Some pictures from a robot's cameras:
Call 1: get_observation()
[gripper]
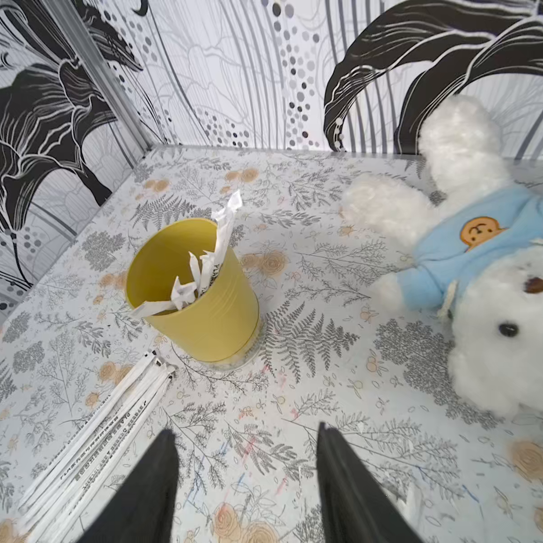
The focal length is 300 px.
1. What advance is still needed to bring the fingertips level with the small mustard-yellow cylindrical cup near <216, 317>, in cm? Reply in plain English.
About 18.3 centimeters.
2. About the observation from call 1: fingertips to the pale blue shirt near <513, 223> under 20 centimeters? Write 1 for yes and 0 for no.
0
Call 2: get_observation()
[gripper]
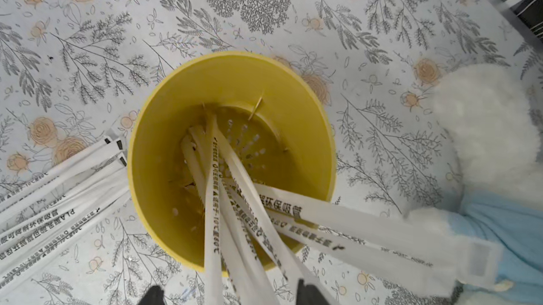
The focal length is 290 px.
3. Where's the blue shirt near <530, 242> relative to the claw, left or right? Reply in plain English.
I'm going with right.
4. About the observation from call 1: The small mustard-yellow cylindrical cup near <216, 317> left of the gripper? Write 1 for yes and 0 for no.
1
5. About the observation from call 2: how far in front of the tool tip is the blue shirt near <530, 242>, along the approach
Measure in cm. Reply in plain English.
The blue shirt near <530, 242>: 11.9 centimeters.
